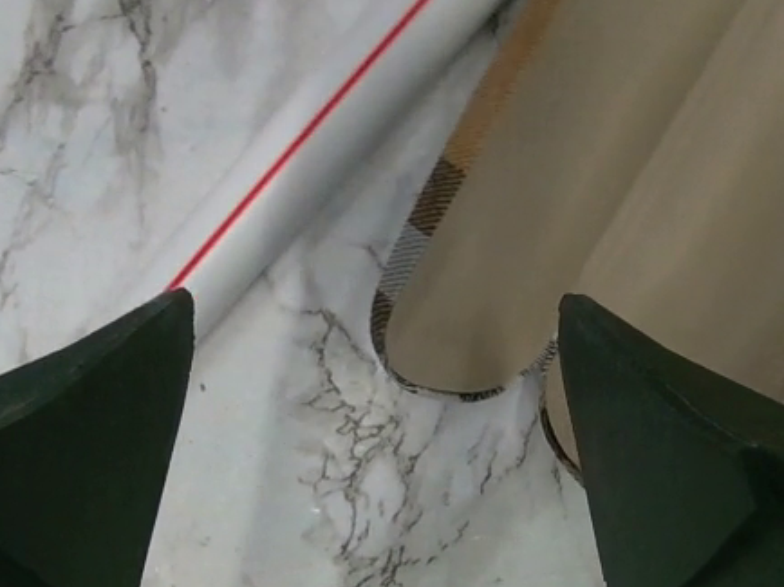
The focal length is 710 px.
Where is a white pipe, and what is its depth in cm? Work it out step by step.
Position in the image: (403, 42)
Edges: (365, 13), (436, 76)
Apparent size = sqrt((436 - 365)^2 + (76 - 13)^2) = 95 px
Actual size ≈ 2.4 cm
Distance from the camera = focal length * actual size / apparent size = 710 * 2.4 / 95 = 17.9 cm
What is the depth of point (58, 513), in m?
0.091
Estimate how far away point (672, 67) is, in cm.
18.7
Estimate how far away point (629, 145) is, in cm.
19.1
